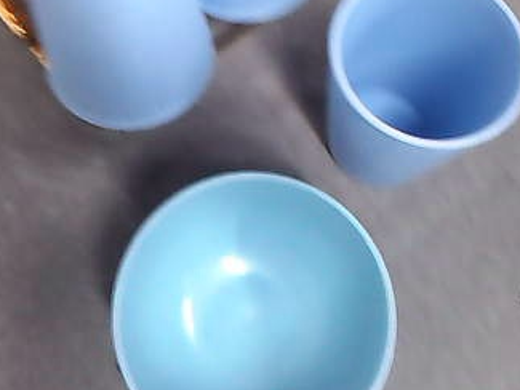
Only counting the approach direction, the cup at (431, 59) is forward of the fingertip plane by 25 centimetres.
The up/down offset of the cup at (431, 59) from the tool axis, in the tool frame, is 3 centimetres down.
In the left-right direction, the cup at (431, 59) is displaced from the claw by 9 centimetres to the right.
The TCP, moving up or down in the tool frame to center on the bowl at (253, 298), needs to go 14 centimetres down.
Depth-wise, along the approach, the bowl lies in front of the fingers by 20 centimetres.
